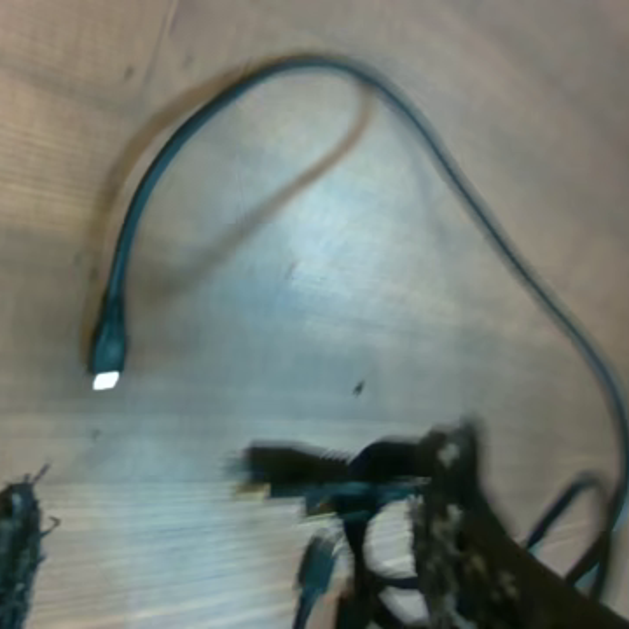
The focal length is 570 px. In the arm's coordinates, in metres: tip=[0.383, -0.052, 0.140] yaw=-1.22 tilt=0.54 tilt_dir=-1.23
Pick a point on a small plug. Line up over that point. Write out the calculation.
Small plug: pixel (109, 334)
Going straight down, the gripper lands at: (24, 246)
Offset right in the picture ≈ 0.029 m
Offset up in the picture ≈ -0.046 m
Picture right, in the arm's axes = (cos(yaw), sin(yaw)) = (cos(-1.22), sin(-1.22)) = (0.344, -0.939)
Picture up, in the arm's axes = (-sin(yaw), cos(yaw)) = (0.939, 0.344)
Move = offset right · picture right + offset up · picture up = 0.029 · (0.344, -0.939) + (-0.046) · (0.939, 0.344) = (-0.033, -0.043) m
Target = tip + move = (0.383, -0.052) + (-0.033, -0.043) = (0.350, -0.095) m
Distance to move = √((-0.033)² + (-0.043)²) = 0.054 m
Lined up to begin with (within 0.02 m)? 0.054 ≥ 0.02, so no
